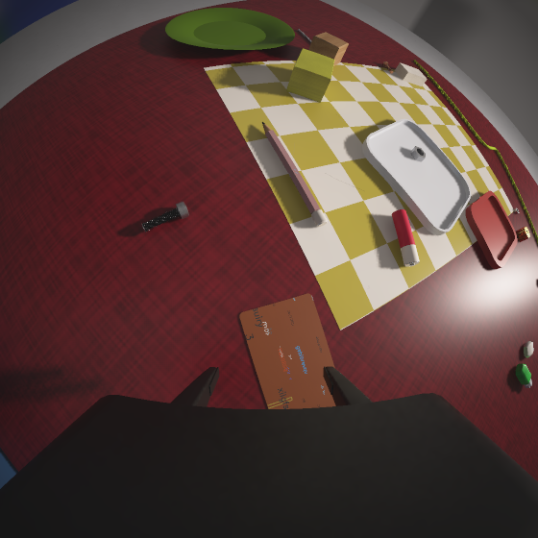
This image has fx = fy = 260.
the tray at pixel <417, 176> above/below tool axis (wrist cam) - up: 14.4 cm
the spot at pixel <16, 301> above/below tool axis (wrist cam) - up: 2.2 cm
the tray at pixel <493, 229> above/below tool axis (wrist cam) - up: 9.4 cm
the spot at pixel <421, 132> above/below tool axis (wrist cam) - up: 22.0 cm
